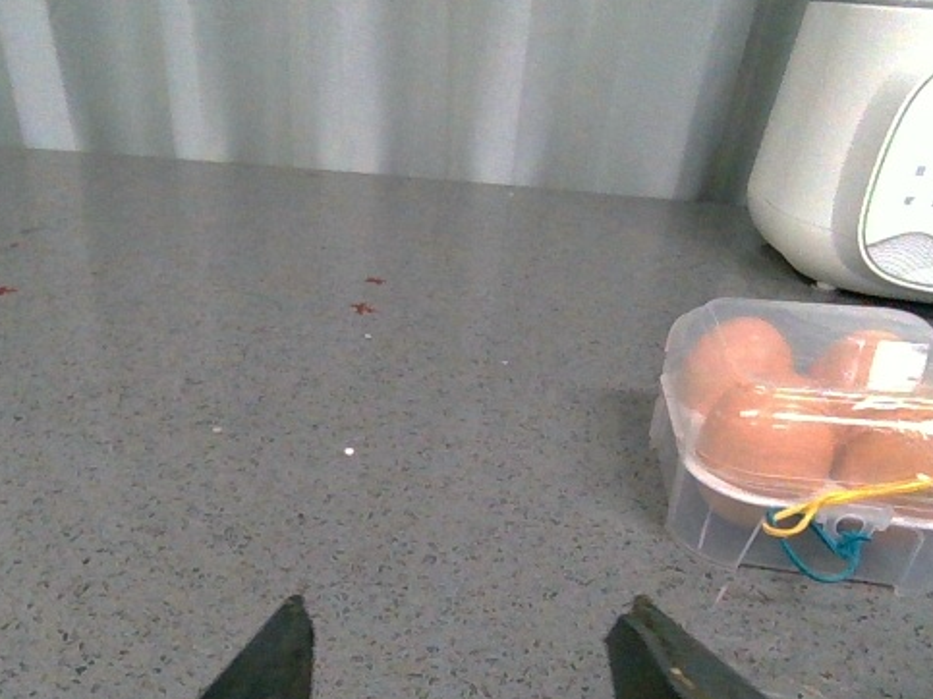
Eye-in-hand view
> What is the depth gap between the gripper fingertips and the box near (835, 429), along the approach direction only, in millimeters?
146 millimeters more.
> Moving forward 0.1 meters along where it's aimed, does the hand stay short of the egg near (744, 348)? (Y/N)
Y
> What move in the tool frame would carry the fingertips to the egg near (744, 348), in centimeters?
In the end effector's own frame, reaching the egg near (744, 348) takes a move of 12.3 centimeters to the right, 3.7 centimeters down and 19.0 centimeters forward.
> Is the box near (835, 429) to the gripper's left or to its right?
Should be right.
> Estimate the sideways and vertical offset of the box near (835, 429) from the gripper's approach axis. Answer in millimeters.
Move the gripper 138 millimeters to the right and 47 millimeters down.
